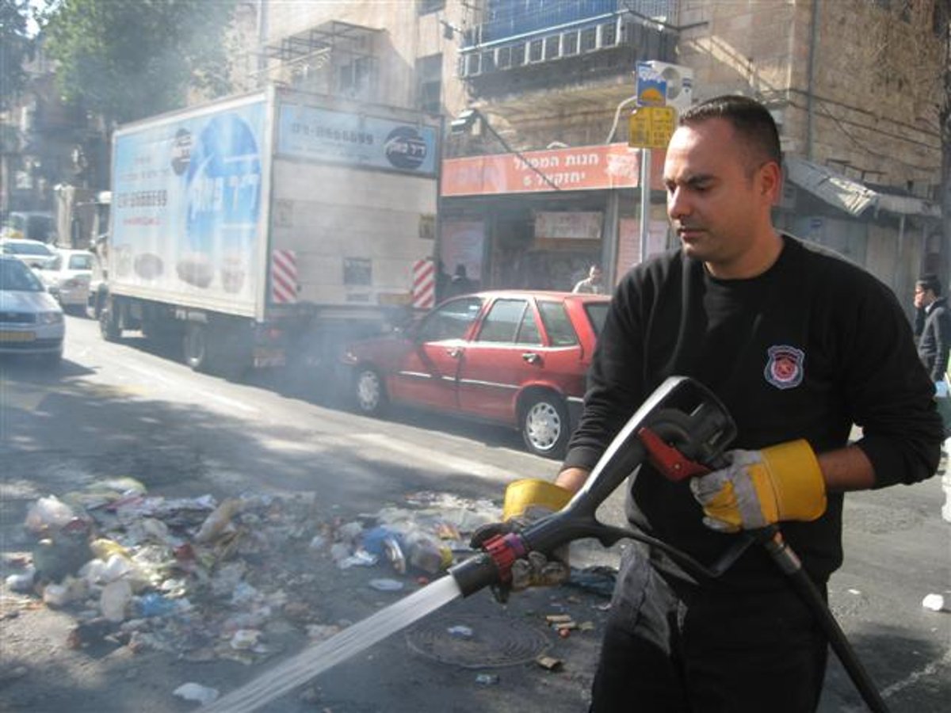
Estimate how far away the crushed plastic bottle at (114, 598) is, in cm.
430.5
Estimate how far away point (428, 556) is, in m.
5.12
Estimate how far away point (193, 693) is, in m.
3.64
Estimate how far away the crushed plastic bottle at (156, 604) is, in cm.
435.2
